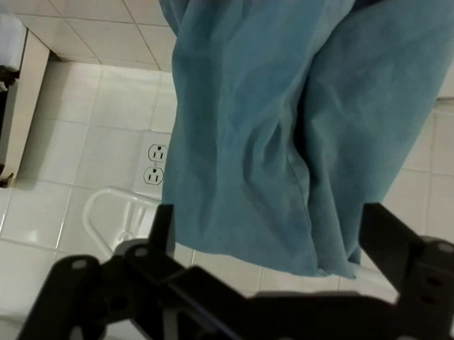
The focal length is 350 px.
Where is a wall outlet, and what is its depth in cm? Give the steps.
Location: (155, 140)
Endpoints: (146, 195), (157, 132)
Size in pixels = √((157 − 146)² + (195 − 132)²) = 64 px
True size ≈ 10.8 cm
Depth = focal length × true size / size in pixels = 350 × 10.8 / 64 = 59.1 cm
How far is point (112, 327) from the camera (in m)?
0.540
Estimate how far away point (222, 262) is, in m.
0.542
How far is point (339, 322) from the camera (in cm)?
8.6
